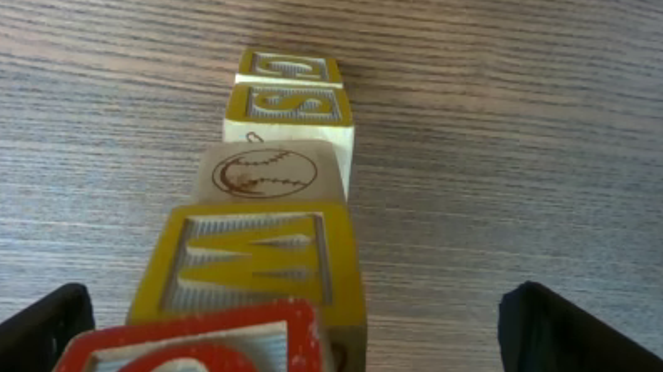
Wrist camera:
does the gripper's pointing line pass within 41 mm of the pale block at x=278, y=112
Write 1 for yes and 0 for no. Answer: 1
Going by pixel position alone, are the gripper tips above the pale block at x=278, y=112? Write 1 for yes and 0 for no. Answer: 0
